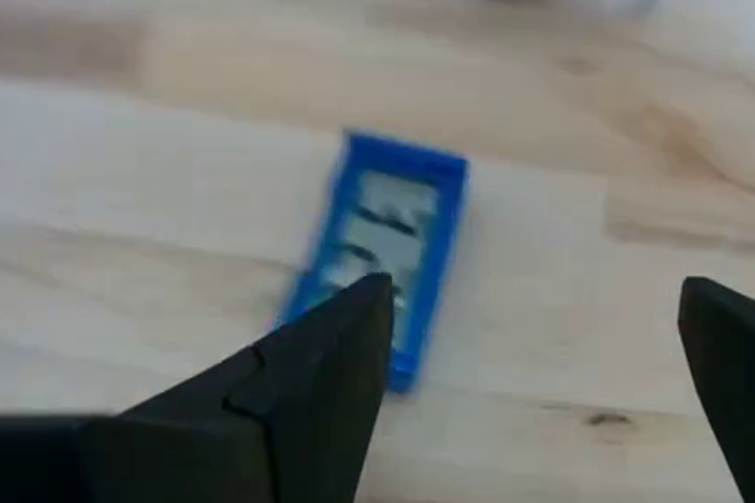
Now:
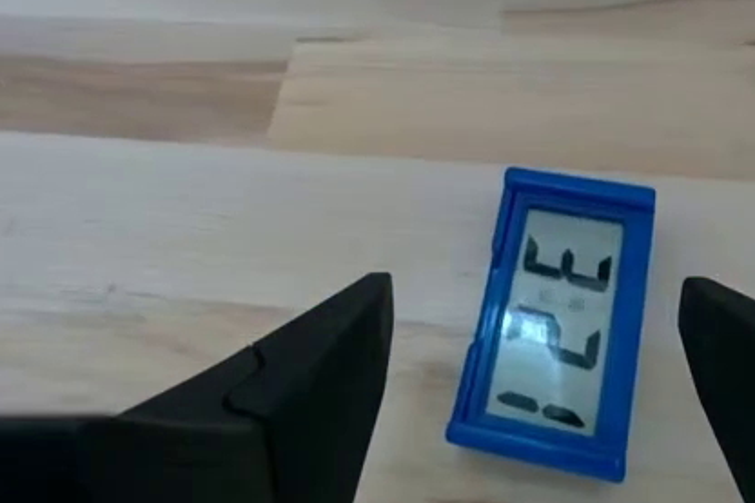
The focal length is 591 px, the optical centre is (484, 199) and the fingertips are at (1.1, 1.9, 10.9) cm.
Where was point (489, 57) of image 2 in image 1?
[346, 45]
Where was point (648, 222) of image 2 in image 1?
[458, 187]
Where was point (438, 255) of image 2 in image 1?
[274, 200]
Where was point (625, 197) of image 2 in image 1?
[445, 164]
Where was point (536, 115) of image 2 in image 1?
[380, 95]
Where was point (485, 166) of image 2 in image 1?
[327, 131]
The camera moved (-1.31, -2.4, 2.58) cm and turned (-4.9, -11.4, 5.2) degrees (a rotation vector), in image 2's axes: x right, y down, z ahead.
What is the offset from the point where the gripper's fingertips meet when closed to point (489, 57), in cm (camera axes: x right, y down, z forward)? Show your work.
In image 1: (346, 45)
Lens distortion: small
With the camera's turn undone = (346, 45) rotated by (4.9, 11.4, -5.2) degrees = (448, 3)
Disparity in y = 3 - 57 = -54 px
Pixels from centre = 3 - 199 = -196 px
Depth = (focal length · move down - pixels from centre · move ahead) / disparity = (591 · (-2.4) - (-196) · 2.58) / (-54) = (-1418.4 - (-505.68)) / (-54) = -912.72 / (-54) = 16.9 cm
Right of the camera = (x - centre x) · depth / focal length = (489 - 484) · 16.9 / 591 = 0.1 cm
Down from the camera = (y - centre y) · depth / focal length = (57 - 199) · 16.9 / 591 = -4.1 cm
From the fingertips = (right, down, depth) - fingertips = (0.1, -4.1, 16.9) - (1.1, 1.9, 10.9) = (-1.0, -6.0, 6.0) cm
Between the fingers? no
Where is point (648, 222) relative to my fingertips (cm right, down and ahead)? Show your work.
In image 1: (458, 187)
Lens distortion: small
With the camera's turn undone = (458, 187) rotated by (4.9, 11.4, -5.2) degrees = (573, 133)
Disparity in y = 133 - 222 = -89 px
Pixels from centre = 133 - 199 = -66 px
Depth = (focal length · move down - pixels from centre · move ahead) / disparity = (591 · (-2.4) - (-66) · 2.58) / (-89) = (-1418.4 - (-170.28)) / (-89) = -1248.12 / (-89) = 14.0 cm
Right of the camera = (x - centre x) · depth / focal length = (648 - 484) · 14.0 / 591 = 3.9 cm
Down from the camera = (y - centre y) · depth / focal length = (222 - 199) · 14.0 / 591 = 0.5 cm
From the fingertips = (right, down, depth) - fingertips = (3.9, 0.5, 14.0) - (1.1, 1.9, 10.9) = (2.8, -1.4, 3.1) cm
Between the fingers? no
